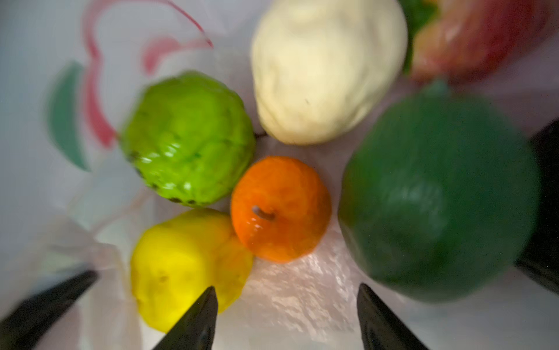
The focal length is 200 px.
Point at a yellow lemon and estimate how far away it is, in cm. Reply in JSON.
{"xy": [187, 266], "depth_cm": 10.3}
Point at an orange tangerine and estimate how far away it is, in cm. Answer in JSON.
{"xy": [281, 208], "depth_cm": 9.5}
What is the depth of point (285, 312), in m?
0.150
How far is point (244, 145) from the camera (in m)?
0.120
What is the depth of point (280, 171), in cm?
9.7
